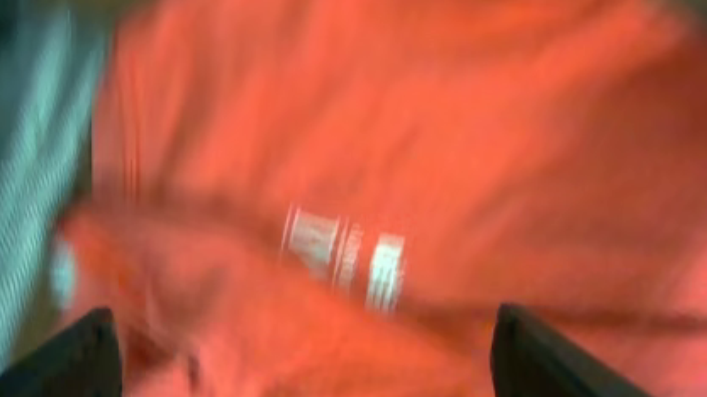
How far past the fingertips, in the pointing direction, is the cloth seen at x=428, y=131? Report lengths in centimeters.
21.9 centimeters
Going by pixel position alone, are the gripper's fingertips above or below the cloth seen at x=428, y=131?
below
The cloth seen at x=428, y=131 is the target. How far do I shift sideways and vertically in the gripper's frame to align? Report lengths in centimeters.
right 6.8 centimeters, down 6.4 centimeters
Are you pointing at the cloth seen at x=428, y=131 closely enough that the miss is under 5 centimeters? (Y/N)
N
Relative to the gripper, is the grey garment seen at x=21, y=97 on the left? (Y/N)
Y
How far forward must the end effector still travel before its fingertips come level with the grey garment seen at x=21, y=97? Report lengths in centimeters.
14.2 centimeters
